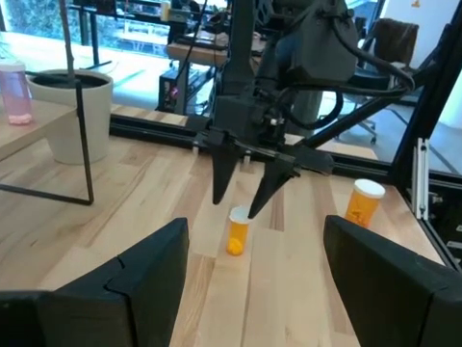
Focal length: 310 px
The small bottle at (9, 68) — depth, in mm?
297
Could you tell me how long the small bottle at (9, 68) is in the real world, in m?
0.062
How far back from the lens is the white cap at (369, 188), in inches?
18.6
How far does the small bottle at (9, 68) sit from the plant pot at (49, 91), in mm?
175
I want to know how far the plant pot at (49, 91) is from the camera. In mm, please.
462
